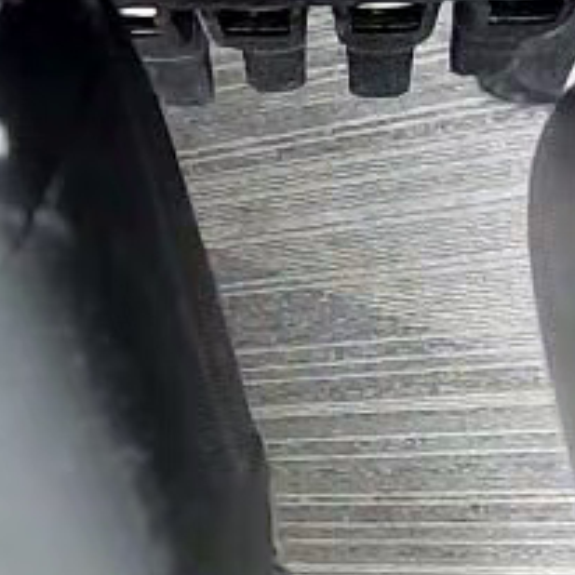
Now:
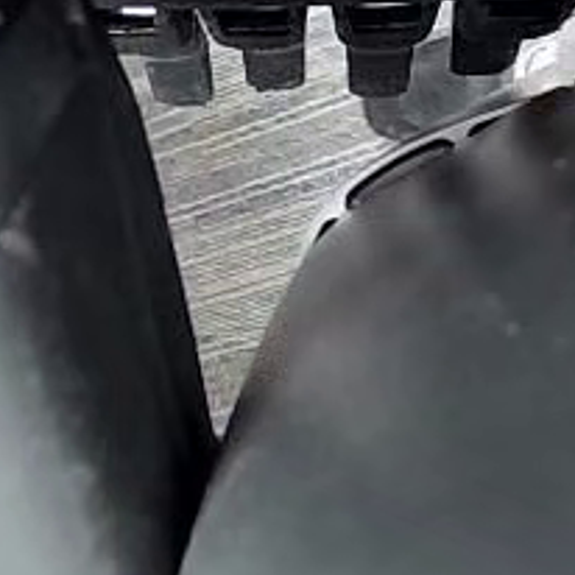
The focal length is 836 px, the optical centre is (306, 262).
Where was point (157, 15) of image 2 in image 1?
on the gripper
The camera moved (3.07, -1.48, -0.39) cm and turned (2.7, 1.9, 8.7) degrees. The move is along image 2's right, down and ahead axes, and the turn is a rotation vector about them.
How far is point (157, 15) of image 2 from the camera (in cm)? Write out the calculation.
Match in image 1: it moves with the camera, so can't triangulate
Estimated depth ≈ 10.6 cm
